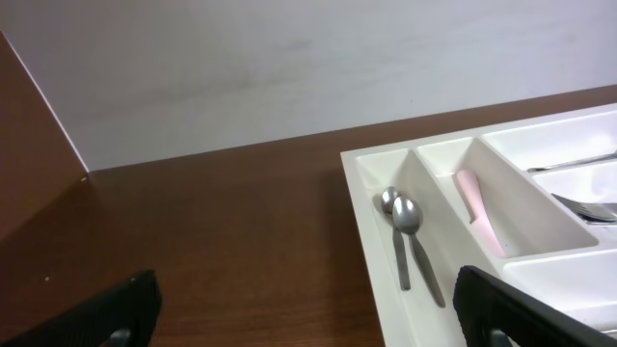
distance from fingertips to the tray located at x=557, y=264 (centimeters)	22.6
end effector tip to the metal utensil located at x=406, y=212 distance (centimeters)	26.9
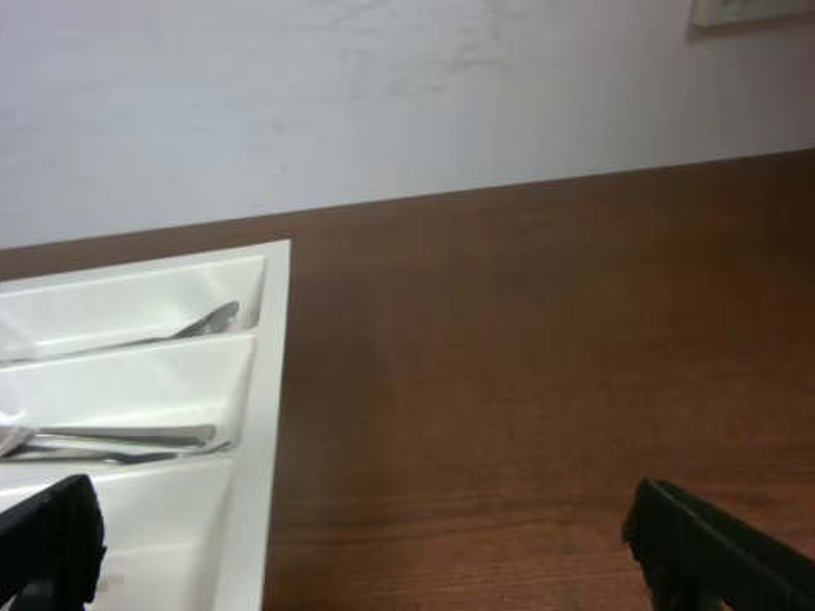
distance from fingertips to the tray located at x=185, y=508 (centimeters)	21.1
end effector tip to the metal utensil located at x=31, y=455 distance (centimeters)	33.4
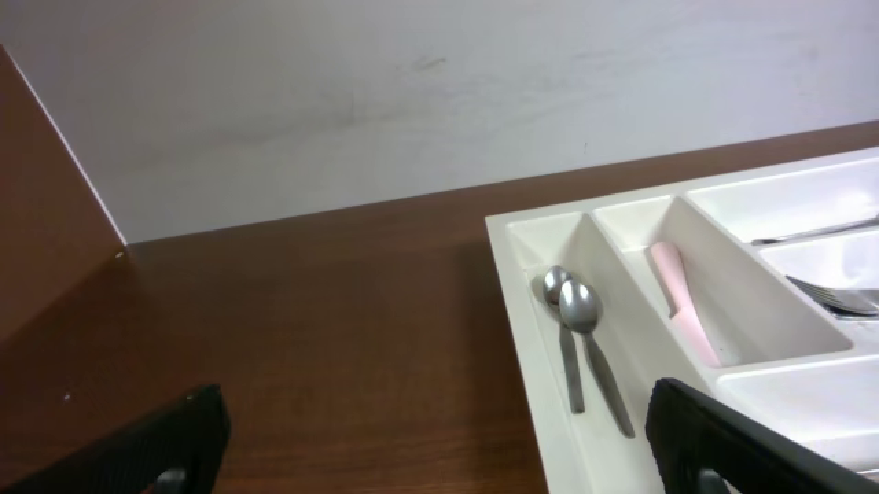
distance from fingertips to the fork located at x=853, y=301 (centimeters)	35.9
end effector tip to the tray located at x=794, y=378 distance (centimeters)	22.6
